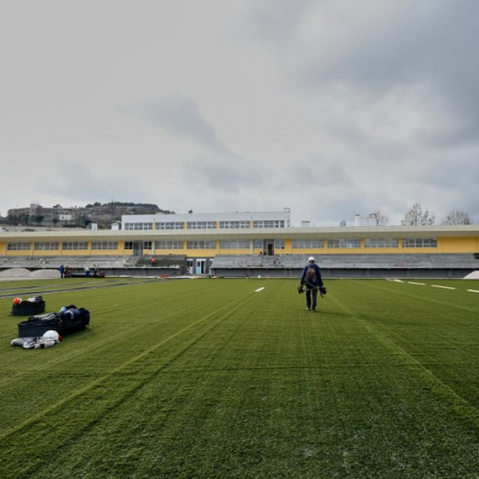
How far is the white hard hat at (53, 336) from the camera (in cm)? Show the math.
Edge pixels: (44, 333), (60, 339)
Real size ≈ 36.5 cm
Size in pixels = √((60 − 44)² + (339 − 333)²) = 17 px
Focal length ≈ 340 px
Depth = focal length × real size ÷ size in pixels = 340 × 36.5 ÷ 17 = 730.0 cm
